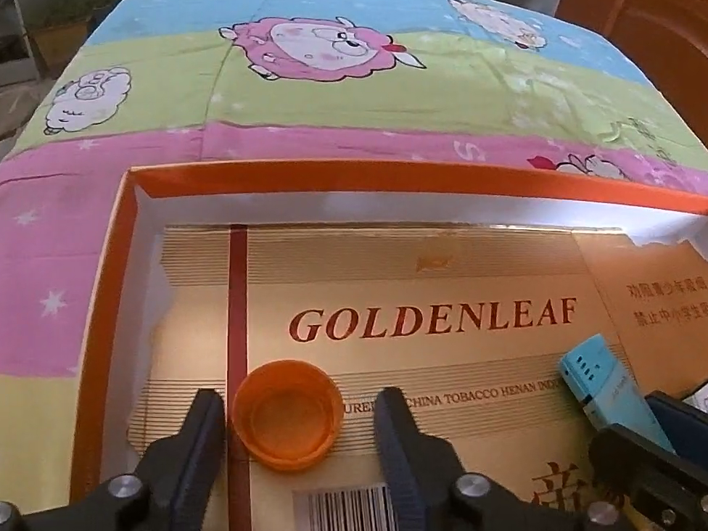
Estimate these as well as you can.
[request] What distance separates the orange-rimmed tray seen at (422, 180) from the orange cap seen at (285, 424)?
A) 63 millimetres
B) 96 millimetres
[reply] B)
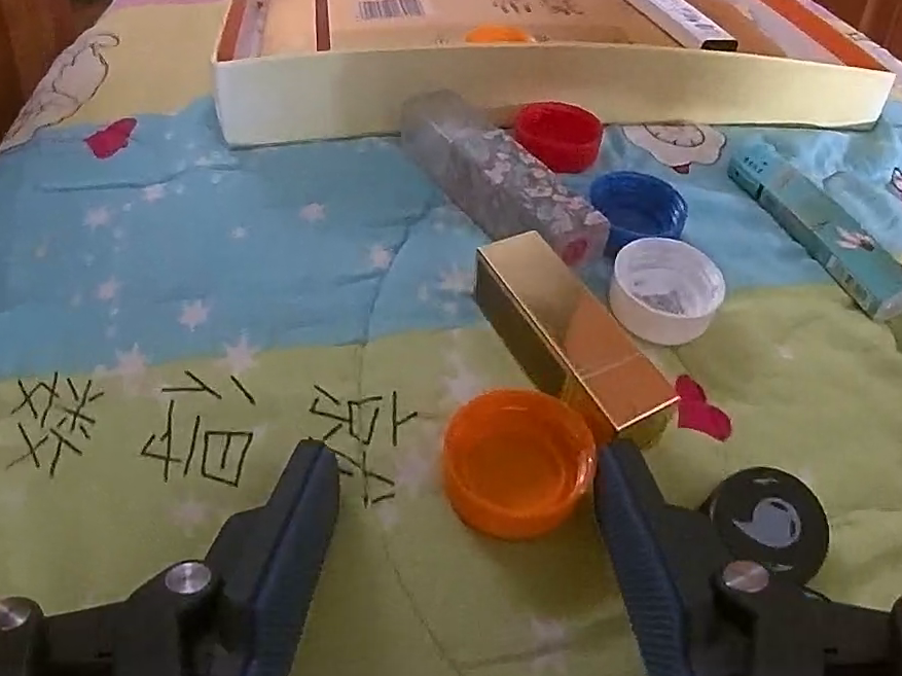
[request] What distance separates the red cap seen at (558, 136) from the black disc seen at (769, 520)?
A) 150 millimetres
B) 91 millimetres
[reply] A)
